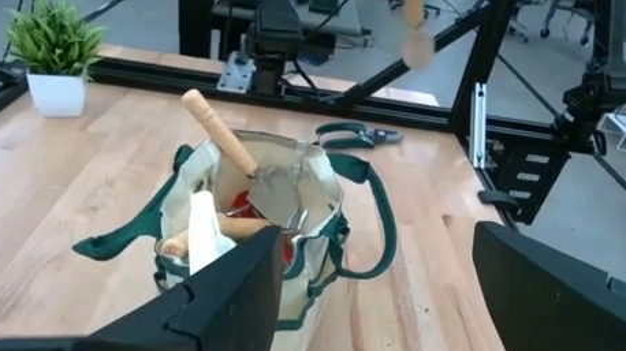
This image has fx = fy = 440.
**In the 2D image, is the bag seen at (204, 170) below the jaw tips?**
no

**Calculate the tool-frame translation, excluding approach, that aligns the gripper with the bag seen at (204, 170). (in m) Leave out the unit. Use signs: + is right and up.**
(-0.122, -0.081)

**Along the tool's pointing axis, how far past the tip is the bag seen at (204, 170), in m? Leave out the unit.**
0.256

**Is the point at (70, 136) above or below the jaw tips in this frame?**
above

